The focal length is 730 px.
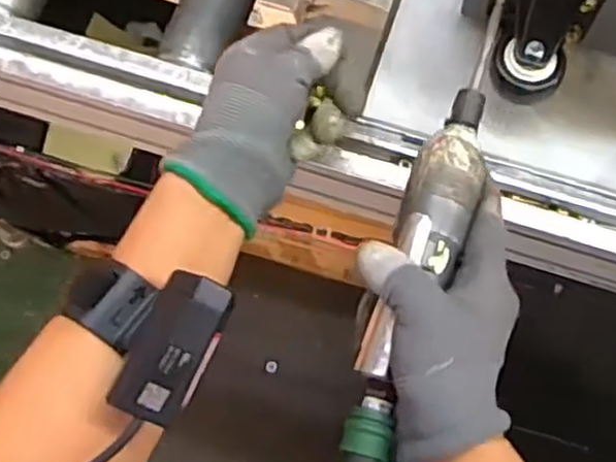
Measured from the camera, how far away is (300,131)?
44.2 cm

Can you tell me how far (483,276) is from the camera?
1.244 feet

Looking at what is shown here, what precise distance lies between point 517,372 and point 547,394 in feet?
0.209

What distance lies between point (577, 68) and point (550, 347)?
2.773ft

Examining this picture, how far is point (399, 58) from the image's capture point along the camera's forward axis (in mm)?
508

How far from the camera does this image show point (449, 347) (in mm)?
342

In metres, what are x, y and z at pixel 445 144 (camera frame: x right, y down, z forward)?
(0.076, -0.048, 0.402)

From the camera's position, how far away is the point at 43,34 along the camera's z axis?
1.750 feet

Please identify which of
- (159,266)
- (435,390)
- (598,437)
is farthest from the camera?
(598,437)

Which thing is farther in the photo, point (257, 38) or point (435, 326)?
point (257, 38)

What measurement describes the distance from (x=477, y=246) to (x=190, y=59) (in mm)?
256

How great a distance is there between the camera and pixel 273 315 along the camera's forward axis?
1.261 m

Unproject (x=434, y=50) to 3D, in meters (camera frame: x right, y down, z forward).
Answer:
(0.088, -0.125, 0.506)

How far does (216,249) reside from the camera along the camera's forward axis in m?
0.394

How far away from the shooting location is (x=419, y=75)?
499 millimetres

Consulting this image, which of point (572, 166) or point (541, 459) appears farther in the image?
point (541, 459)

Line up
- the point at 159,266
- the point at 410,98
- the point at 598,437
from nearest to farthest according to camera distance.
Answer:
the point at 159,266 → the point at 410,98 → the point at 598,437

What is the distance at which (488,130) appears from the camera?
48.3 cm

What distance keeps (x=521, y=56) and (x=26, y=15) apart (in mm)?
368

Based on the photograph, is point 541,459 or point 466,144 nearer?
point 466,144

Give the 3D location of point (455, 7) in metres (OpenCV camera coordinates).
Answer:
(0.104, -0.156, 0.513)

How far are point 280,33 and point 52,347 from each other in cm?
22.5

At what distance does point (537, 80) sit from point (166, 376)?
0.927 ft
